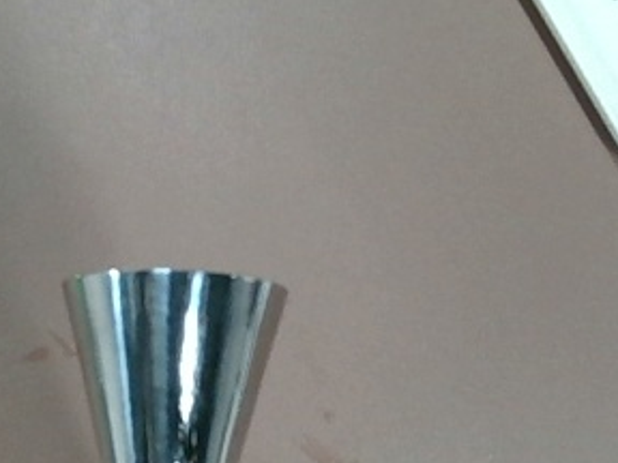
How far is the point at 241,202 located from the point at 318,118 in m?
0.053

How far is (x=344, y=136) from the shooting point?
1.269 ft

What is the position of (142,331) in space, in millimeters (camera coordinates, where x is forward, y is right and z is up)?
(134, -27, -16)

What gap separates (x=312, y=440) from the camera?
356 millimetres

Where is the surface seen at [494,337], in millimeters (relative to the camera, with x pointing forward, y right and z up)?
(371, 80, -47)

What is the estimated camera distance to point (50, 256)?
0.366 meters

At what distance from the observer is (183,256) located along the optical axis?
1.214 ft

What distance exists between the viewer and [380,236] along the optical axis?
377mm

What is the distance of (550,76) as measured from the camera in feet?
1.306

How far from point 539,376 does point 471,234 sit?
0.068 meters

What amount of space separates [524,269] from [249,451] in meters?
0.145

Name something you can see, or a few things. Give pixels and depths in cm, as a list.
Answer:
- shiny metal jigger [172,380]: 13.3 cm

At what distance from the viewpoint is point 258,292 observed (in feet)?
0.461

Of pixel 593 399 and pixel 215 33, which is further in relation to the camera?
pixel 215 33

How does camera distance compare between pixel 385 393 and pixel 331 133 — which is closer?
pixel 385 393

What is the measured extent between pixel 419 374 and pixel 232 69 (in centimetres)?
16.3

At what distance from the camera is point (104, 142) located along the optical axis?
37.9 cm
